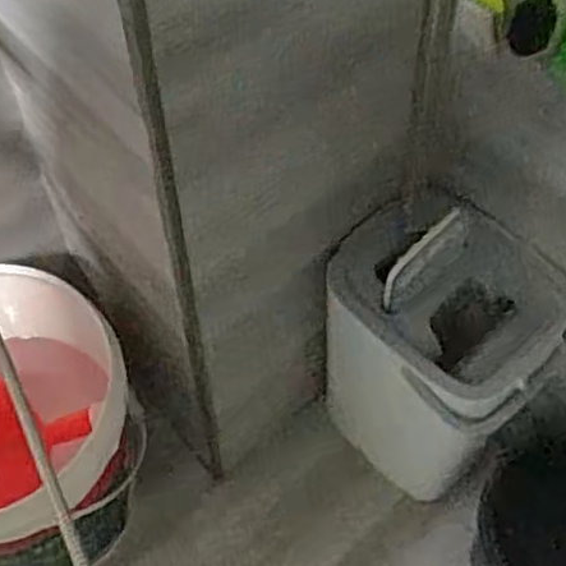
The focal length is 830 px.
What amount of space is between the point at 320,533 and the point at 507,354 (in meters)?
0.444

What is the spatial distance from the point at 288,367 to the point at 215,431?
0.493ft

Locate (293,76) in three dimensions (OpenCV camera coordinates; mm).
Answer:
(10, -204, 809)

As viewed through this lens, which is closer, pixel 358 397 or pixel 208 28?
pixel 208 28

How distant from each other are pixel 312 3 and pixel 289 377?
0.610 meters

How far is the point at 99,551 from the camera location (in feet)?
3.834

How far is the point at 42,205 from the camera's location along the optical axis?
1.065 metres

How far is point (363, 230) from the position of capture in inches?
39.88

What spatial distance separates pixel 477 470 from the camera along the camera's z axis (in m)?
1.189

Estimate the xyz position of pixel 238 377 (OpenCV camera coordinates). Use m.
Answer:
(-0.065, 0.132, 1.203)

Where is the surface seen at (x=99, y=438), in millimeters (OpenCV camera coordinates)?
(-206, 173, 939)

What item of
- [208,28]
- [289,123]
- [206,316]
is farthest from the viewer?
[206,316]

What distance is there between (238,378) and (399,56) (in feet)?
1.839

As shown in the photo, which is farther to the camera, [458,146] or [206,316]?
[206,316]

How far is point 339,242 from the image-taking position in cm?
103.6

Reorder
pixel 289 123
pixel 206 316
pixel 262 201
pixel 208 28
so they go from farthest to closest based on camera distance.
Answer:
1. pixel 206 316
2. pixel 262 201
3. pixel 289 123
4. pixel 208 28

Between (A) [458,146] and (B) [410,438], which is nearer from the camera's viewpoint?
(A) [458,146]

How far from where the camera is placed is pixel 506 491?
1.176 meters

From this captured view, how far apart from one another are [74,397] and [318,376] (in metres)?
0.352

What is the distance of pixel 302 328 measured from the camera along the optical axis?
3.778 ft

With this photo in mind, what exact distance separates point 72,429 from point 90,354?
5.80 inches

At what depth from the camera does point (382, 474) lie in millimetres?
1229

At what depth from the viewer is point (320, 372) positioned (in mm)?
1198
